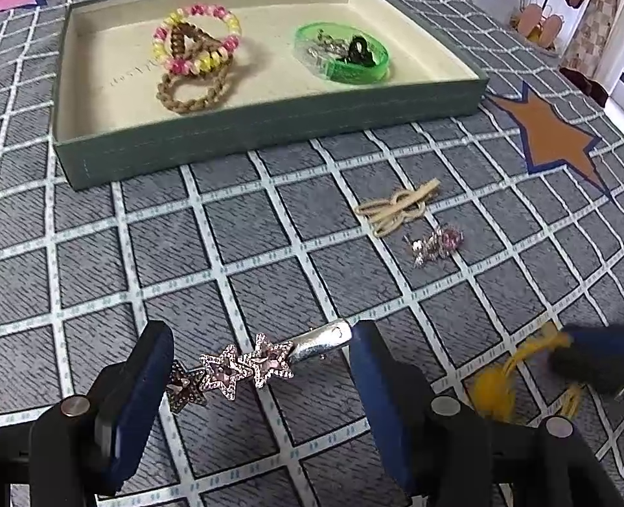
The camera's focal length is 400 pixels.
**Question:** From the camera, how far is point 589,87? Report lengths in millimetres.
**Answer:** approx. 1668 millimetres

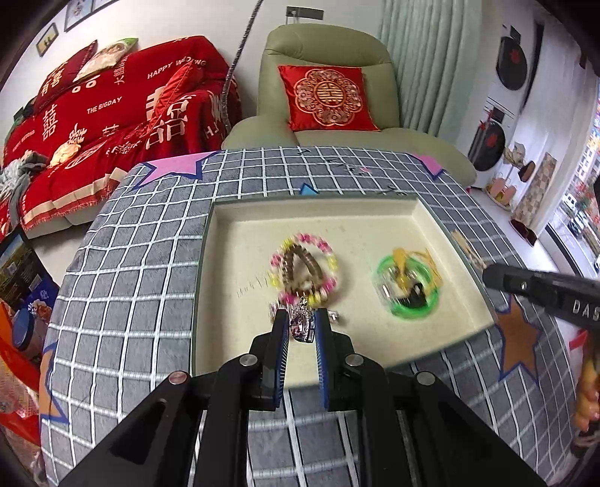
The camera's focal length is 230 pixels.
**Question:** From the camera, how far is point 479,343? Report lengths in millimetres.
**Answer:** approx. 191 millimetres

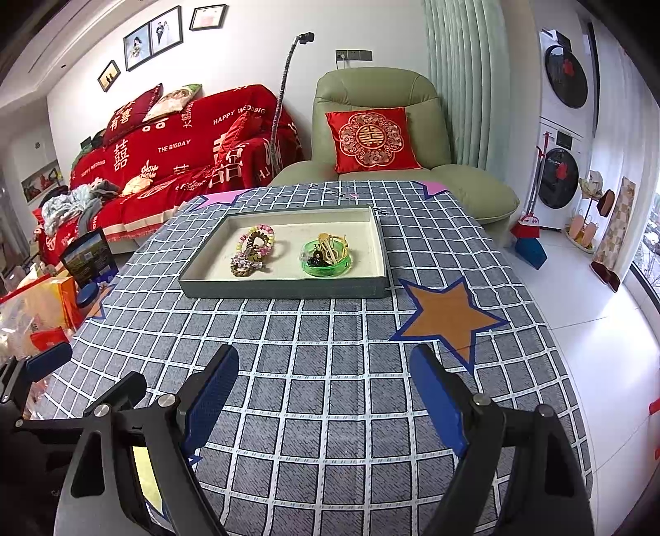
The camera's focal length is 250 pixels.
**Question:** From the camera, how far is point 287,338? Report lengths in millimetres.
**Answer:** approx. 281 millimetres

